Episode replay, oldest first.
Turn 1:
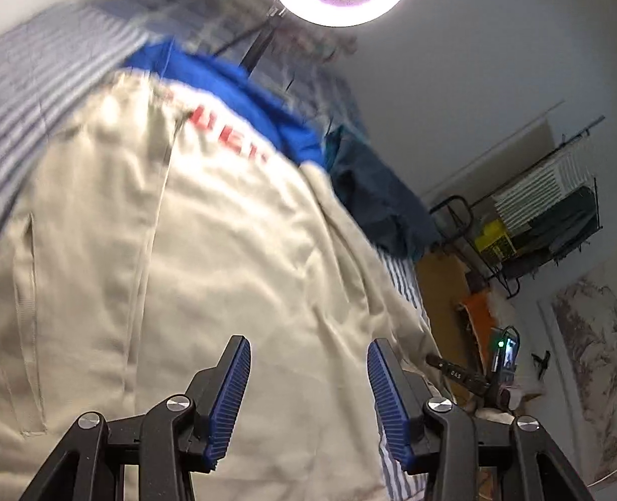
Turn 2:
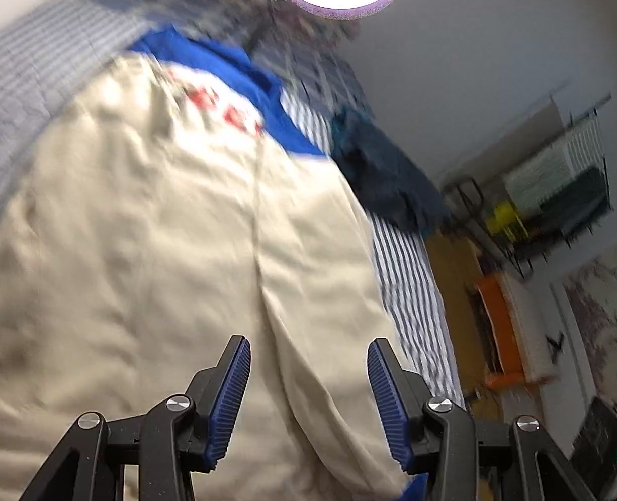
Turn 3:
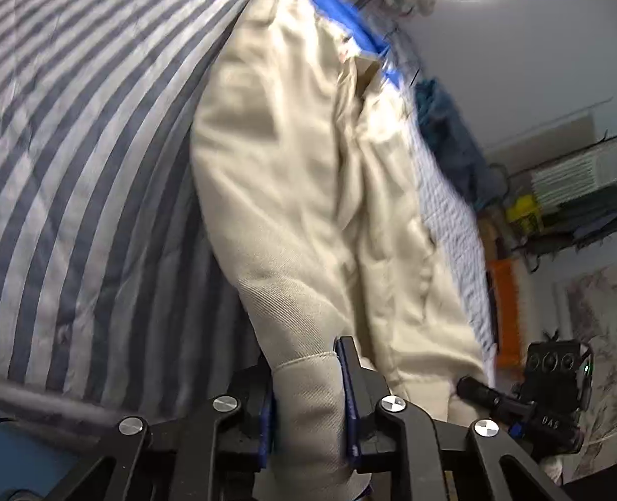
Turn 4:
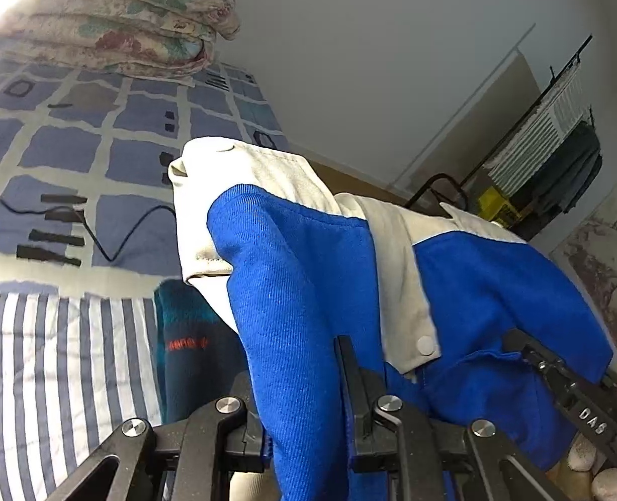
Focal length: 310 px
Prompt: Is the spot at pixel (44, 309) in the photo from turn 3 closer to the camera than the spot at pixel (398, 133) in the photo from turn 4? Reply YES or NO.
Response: YES

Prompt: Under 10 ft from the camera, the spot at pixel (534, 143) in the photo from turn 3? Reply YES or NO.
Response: YES

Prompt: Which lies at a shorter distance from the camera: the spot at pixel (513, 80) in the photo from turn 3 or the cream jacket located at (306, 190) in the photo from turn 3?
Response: the cream jacket located at (306, 190) in the photo from turn 3

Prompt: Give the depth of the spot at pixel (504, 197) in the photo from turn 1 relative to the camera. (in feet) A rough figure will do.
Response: 6 ft

